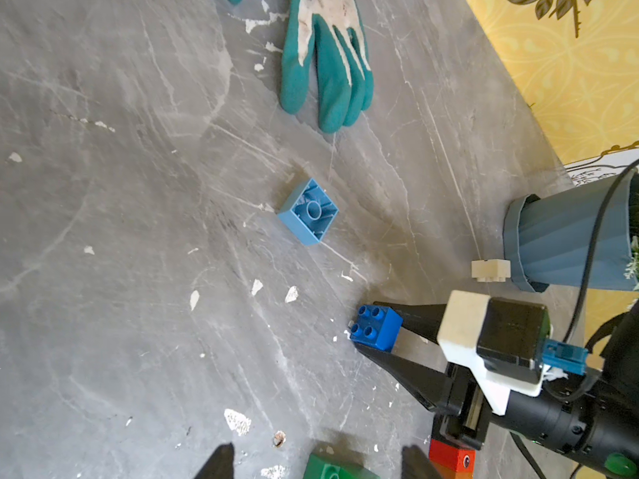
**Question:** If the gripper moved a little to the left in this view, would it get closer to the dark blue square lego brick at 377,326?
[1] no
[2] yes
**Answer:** [1] no

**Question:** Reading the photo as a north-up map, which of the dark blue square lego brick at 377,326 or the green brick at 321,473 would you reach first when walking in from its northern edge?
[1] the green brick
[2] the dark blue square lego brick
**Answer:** [2] the dark blue square lego brick

